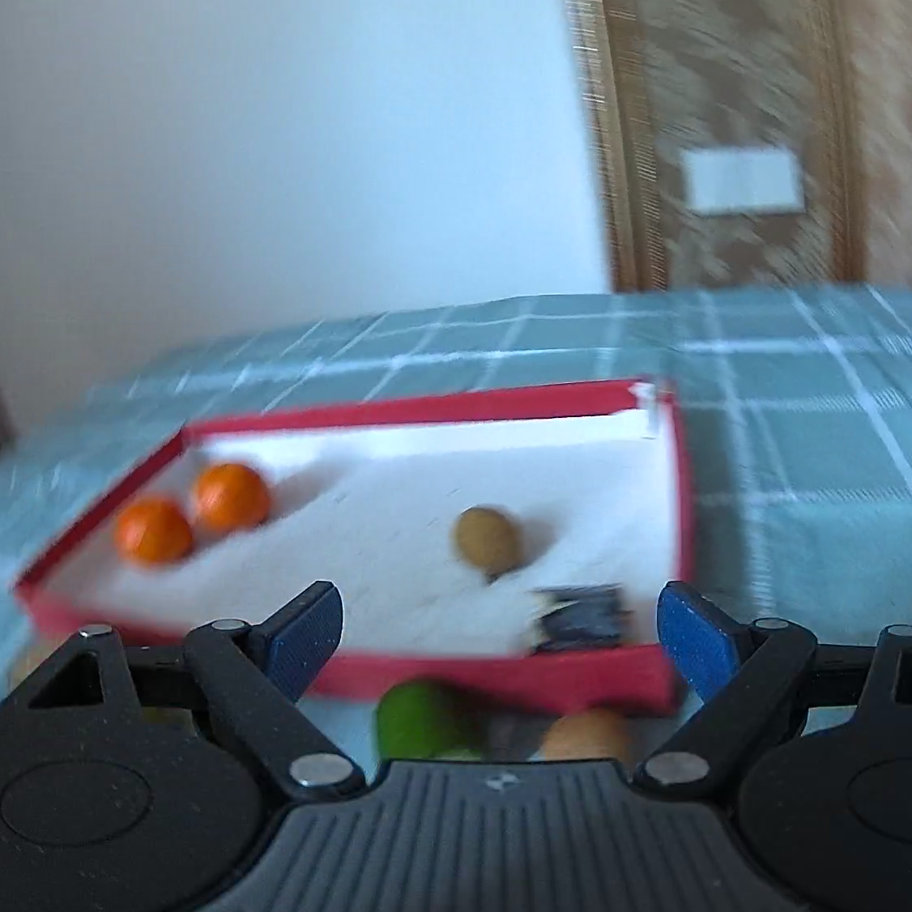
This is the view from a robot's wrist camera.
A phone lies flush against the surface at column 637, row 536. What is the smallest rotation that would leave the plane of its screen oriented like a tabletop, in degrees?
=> About 3°.
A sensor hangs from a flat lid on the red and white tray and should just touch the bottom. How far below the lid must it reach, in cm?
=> About 3.2 centimeters.
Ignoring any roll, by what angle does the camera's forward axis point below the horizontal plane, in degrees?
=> About 28°.
